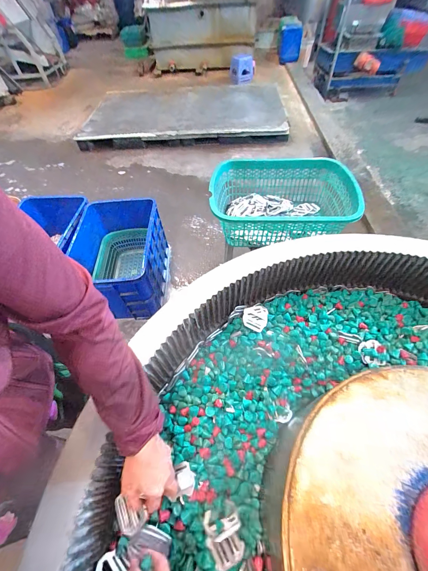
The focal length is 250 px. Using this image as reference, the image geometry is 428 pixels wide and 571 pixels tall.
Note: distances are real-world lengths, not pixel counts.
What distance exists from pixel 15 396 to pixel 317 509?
0.421m

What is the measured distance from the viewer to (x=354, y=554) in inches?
11.40

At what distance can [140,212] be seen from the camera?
156.5 cm

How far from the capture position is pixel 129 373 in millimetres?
346

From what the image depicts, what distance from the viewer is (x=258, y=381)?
54.0cm

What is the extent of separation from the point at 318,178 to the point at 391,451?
830mm

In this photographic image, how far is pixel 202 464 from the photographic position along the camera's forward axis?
1.508 feet

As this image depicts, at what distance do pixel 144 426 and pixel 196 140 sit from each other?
265.0 centimetres

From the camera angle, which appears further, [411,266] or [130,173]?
[130,173]

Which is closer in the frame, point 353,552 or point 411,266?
point 353,552

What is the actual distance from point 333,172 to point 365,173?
4.916 ft

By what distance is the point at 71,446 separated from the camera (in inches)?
14.55

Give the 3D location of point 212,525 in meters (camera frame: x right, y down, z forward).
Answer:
(-0.002, 0.384, 0.398)

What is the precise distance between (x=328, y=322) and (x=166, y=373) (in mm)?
394

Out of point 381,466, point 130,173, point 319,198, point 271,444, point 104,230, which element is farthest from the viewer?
point 130,173

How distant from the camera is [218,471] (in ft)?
1.501

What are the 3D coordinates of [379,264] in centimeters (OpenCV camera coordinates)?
(39.2, -5.1, 59.0)

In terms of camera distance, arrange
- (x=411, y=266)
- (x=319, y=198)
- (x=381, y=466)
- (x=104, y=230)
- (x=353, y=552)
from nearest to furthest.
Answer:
(x=353, y=552) → (x=381, y=466) → (x=411, y=266) → (x=319, y=198) → (x=104, y=230)

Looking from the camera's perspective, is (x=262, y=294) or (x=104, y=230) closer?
(x=262, y=294)

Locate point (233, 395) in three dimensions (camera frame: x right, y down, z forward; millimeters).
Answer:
(41, 233, 528)

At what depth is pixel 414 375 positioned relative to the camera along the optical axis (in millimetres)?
400

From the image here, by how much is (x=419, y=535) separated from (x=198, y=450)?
0.323 meters

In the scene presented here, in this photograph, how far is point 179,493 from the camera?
0.419 metres
